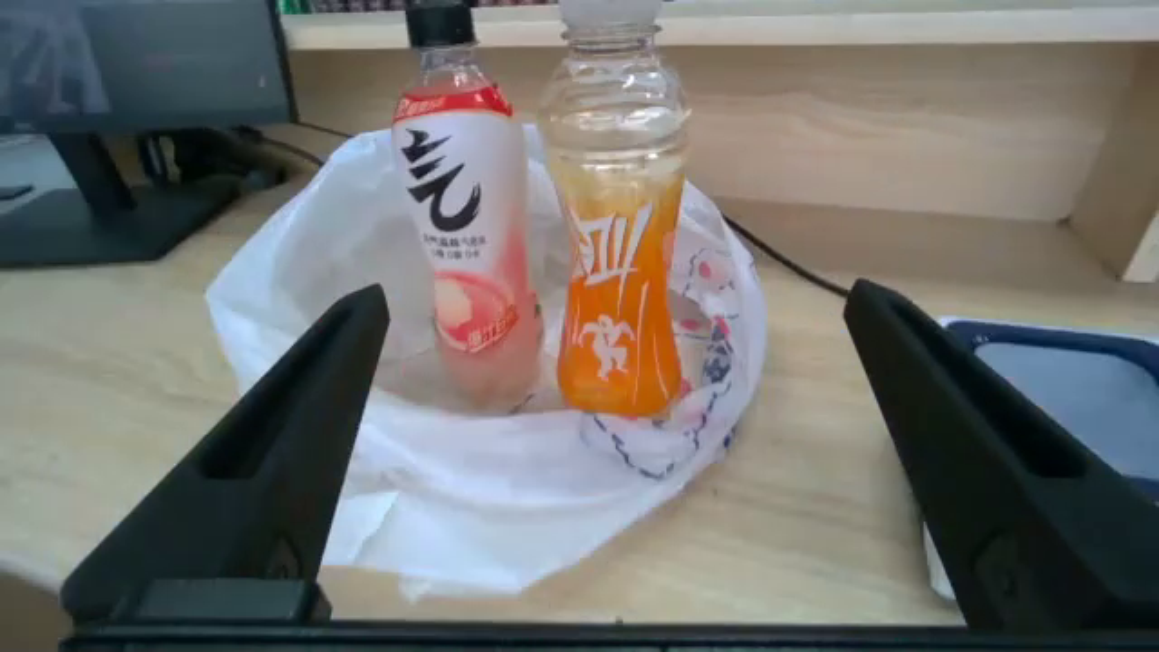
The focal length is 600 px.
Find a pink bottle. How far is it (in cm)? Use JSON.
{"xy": [457, 134], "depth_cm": 27.2}
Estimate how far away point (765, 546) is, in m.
0.27
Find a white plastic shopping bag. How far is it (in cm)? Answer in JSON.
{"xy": [489, 497], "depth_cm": 26.5}
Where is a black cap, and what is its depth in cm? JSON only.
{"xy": [440, 26], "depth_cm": 26.4}
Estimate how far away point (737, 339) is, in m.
0.33
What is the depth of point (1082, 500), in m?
0.07
